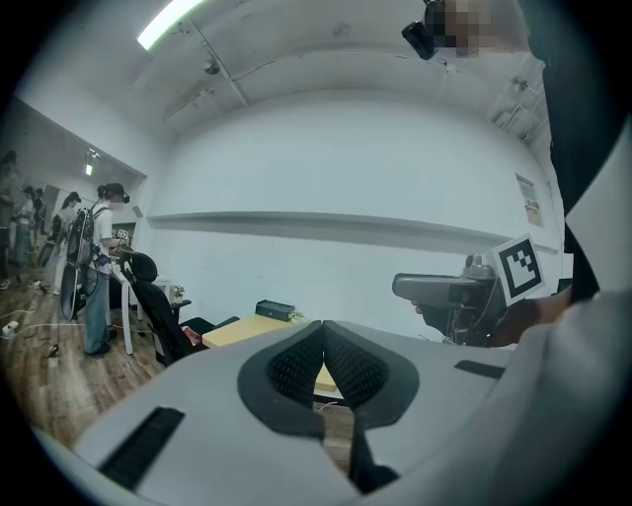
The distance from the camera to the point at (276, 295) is 1117 mm.
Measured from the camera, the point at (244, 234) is 1251 mm away.
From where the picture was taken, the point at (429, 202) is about 876 mm away.
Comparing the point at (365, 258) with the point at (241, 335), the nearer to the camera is the point at (241, 335).
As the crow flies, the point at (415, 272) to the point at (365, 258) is 392 mm.
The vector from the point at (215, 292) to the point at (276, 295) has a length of 643 mm.
